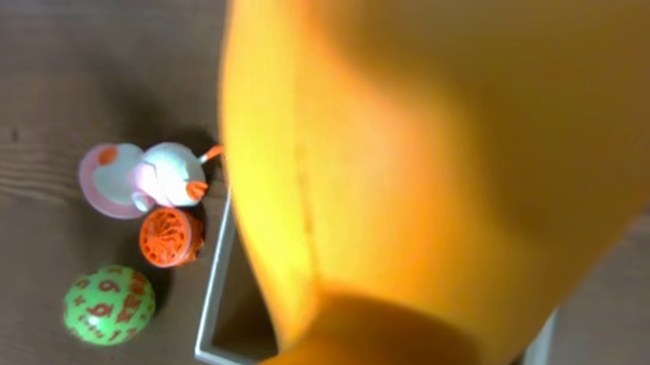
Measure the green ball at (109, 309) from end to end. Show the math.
Real span ≈ 6.2 cm
Opposite edges: (109, 267), (109, 344)
Apparent span = 344 - 267 = 77 px
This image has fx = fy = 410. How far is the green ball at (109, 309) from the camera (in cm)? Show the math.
Depth = focal length · real span / apparent span = 410 · 6.2 / 77 = 33.0 cm
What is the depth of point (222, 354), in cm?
24.0
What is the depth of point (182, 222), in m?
0.34
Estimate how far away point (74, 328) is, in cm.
31.2
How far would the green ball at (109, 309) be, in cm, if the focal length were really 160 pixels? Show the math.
Depth = focal length · real span / apparent span = 160 · 6.2 / 77 = 12.9 cm
